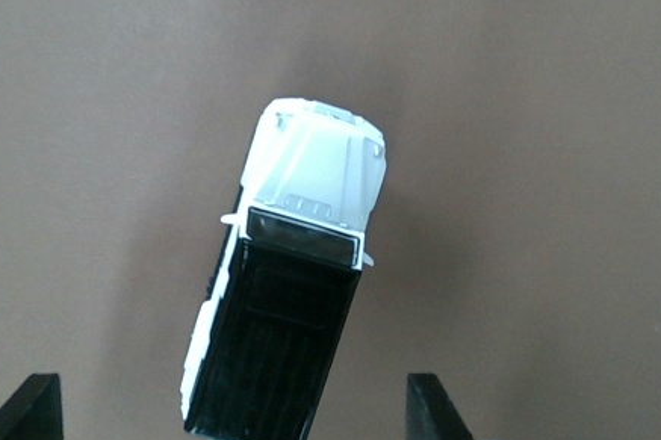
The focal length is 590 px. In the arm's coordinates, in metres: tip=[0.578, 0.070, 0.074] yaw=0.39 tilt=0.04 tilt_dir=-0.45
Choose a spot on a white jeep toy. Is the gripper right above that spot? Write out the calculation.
White jeep toy: pixel (298, 277)
Where the gripper would land: (239, 334)
Gap right in the image ≈ 0.021 m
Gap up in the image ≈ 0.019 m
Image right, in the arm's axes = (cos(yaw), sin(yaw)) = (cos(0.39), sin(0.39)) = (0.925, 0.380)
Image up, in the arm's axes = (-sin(yaw), cos(yaw)) = (-0.380, 0.925)
Move = gap right × image right + gap up × image up = 0.021 × (0.925, 0.380) + 0.019 × (-0.380, 0.925) = (0.012, 0.026) m
Target = tip + move = (0.578, 0.070) + (0.012, 0.026) = (0.590, 0.096) m
Length of the move = √(0.012² + 0.026²) = 0.029 m
Lined up (within 0.02 m)? 0.029 ≥ 0.02, so no
